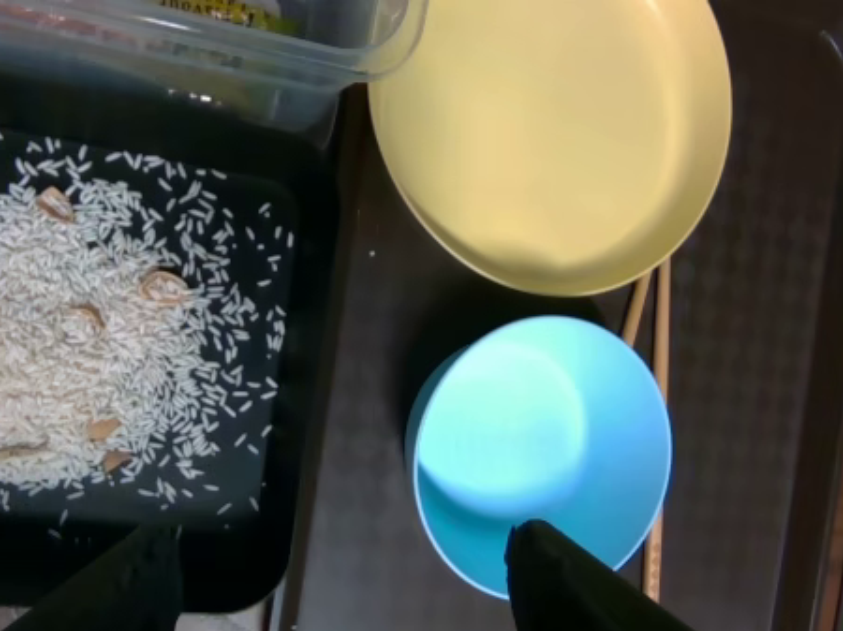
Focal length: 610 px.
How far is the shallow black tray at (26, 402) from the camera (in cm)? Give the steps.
Actual size ≈ 18.9 cm
Opposite edges: (20, 604), (37, 83)
Size in the image = √((37 − 20)² + (604 − 83)²) = 521 px
Distance from the camera = focal length × actual size ÷ size in the image = 610 × 18.9 ÷ 521 = 22.1 cm
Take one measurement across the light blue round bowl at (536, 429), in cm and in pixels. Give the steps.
Actual size ≈ 11.6 cm
Opposite edges: (413, 486), (668, 417)
Size in the image = √((668 − 413)² + (486 − 417)²) = 264 px
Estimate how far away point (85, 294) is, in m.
0.251
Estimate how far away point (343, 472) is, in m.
0.280
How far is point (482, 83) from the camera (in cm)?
28.6
